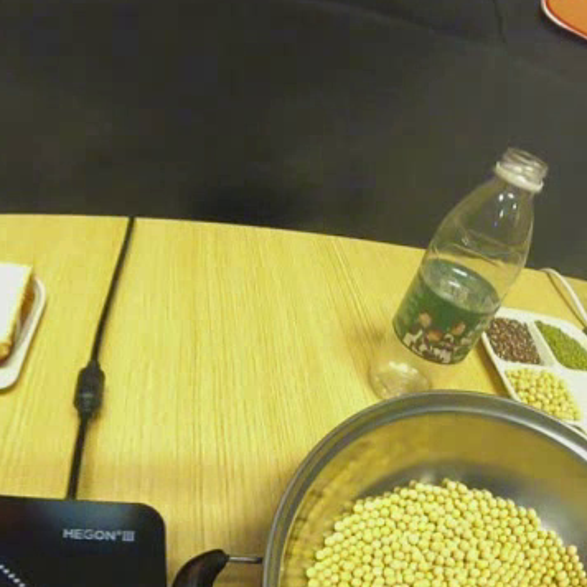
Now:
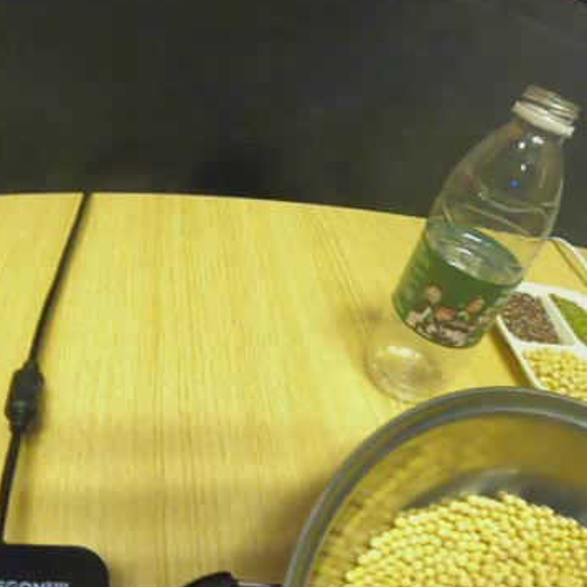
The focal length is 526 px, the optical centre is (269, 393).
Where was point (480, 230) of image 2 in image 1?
[466, 266]
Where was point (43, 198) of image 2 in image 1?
[92, 220]
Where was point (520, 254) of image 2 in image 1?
[499, 287]
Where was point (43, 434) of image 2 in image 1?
[103, 422]
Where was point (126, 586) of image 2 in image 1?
[173, 543]
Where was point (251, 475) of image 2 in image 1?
[271, 466]
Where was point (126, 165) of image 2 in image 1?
[163, 191]
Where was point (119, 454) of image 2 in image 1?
[164, 442]
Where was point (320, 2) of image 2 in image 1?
[343, 53]
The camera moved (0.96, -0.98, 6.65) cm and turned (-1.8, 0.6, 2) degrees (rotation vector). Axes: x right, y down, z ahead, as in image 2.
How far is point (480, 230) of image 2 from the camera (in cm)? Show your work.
Match in image 1: (466, 266)
Lens distortion: too large to triangulate
Estimated depth ≈ 23.5 cm
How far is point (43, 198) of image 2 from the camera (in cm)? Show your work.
Match in image 1: (92, 220)
Lens distortion: too large to triangulate
Estimated depth ≈ 44.2 cm
